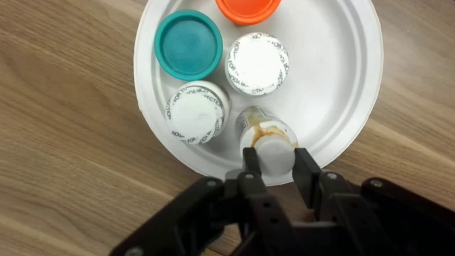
How wide must the gripper open to fit around the white bottle at column 198, row 106?
0.040 meters
Distance of the white bottle at column 198, row 106 from the lens?
0.172 meters
Compute the depth of the stained white cap at column 274, row 148 in camera coordinates.
0.162 meters
